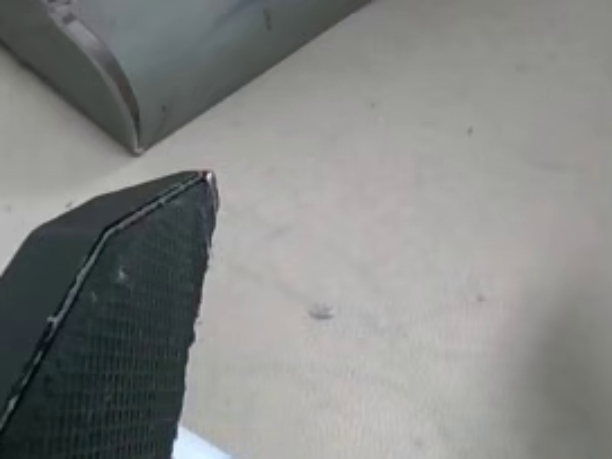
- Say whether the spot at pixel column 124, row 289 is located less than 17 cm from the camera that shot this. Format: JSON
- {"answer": true}
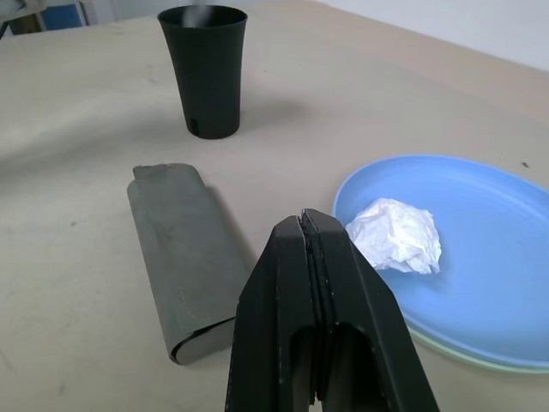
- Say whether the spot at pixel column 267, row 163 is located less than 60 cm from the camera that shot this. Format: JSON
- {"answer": true}
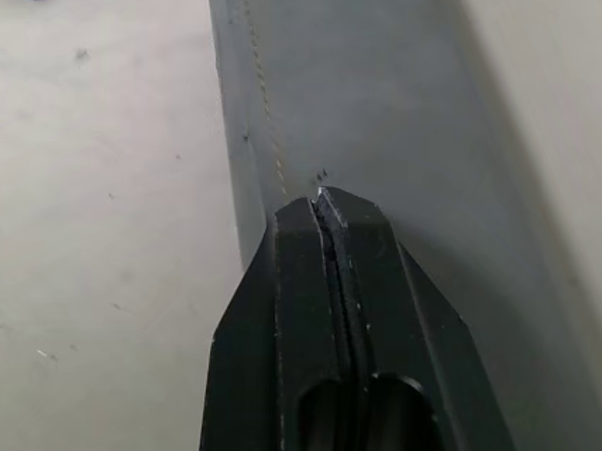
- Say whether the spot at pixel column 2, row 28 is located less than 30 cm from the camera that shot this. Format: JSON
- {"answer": true}
